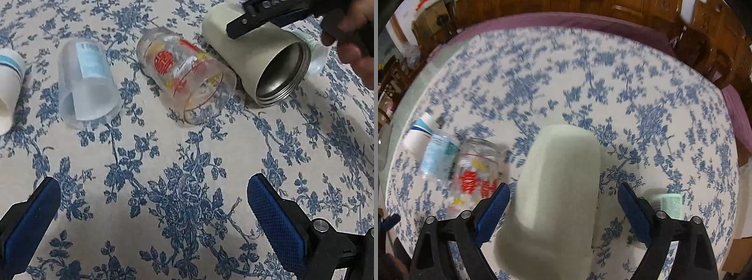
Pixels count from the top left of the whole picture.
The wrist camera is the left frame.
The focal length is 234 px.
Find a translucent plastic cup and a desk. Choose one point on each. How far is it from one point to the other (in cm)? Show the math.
Translucent plastic cup: at (87, 86), depth ≈ 19.4 cm
Desk: at (155, 157), depth ≈ 21.0 cm
Difference across the image ≈ 8.7 cm
Depth difference = 21.0 - 19.4 = 1.6 cm
Straight-line distance = sqrt(difference across the image^2 + depth difference^2) = sqrt(8.7^2 + 1.6^2) = 8.8 cm
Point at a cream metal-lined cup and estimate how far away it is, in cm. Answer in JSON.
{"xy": [257, 59], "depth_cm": 21.7}
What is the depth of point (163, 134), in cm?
22.7
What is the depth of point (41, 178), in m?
0.187
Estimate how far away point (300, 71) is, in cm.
24.7
